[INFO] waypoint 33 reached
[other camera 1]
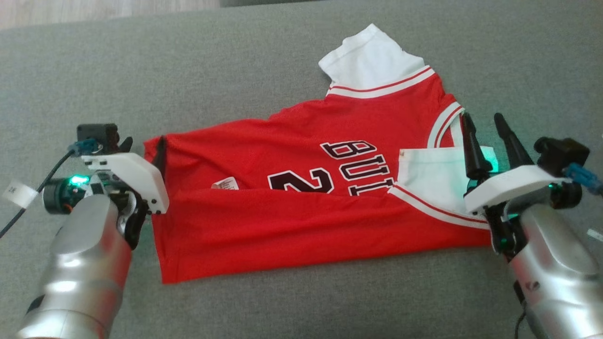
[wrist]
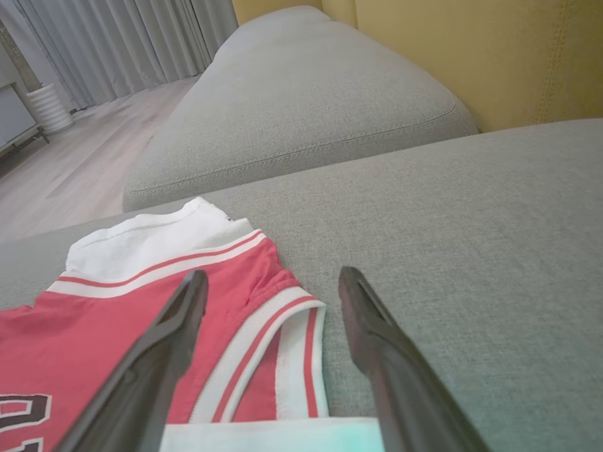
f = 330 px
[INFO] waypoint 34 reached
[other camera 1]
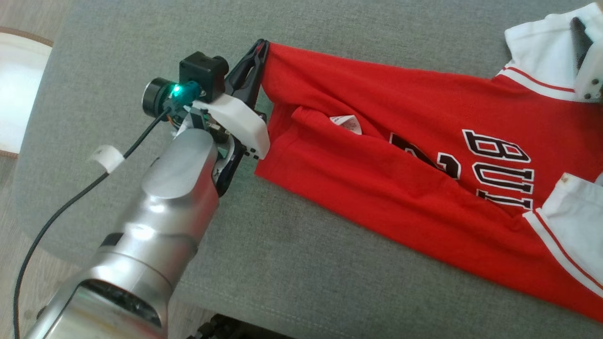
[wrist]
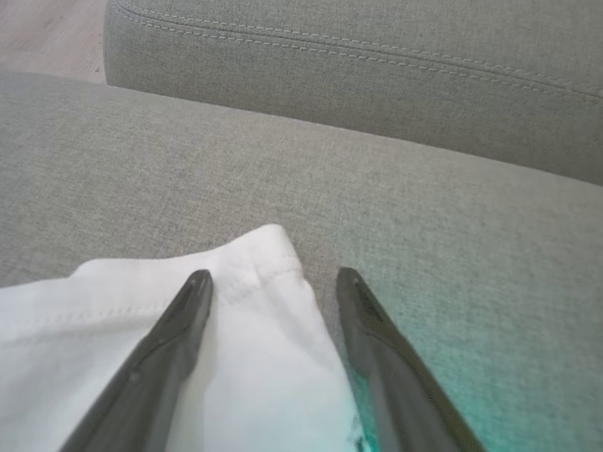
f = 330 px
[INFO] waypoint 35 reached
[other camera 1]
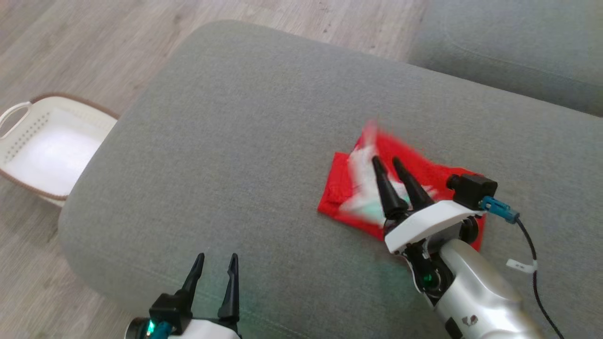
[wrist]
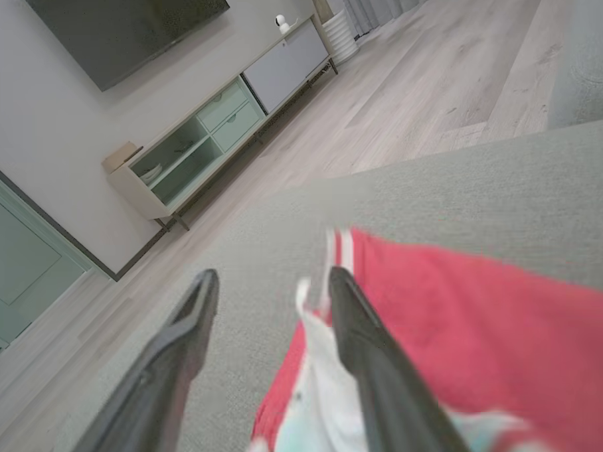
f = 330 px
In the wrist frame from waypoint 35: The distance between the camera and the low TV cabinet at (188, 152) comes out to 1927mm.
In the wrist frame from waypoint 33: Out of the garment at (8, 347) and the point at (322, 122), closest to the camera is the garment at (8, 347).
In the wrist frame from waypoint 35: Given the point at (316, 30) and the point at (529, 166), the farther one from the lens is the point at (316, 30).
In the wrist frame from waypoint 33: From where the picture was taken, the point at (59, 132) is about 2696mm away.
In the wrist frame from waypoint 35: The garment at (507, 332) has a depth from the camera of 162mm.
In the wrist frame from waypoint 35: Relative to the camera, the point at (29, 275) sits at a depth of 2221mm.
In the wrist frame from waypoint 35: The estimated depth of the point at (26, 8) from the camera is 1613mm.
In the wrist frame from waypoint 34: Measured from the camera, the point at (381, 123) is 249mm away.
